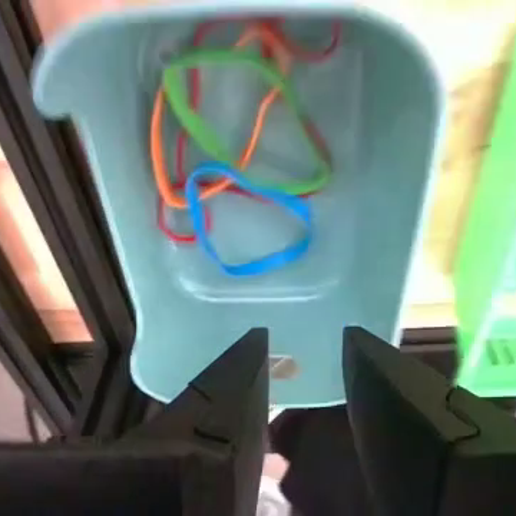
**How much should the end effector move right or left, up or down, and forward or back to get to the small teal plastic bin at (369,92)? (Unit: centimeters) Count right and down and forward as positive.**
(+2.6, -5.6, +8.0)

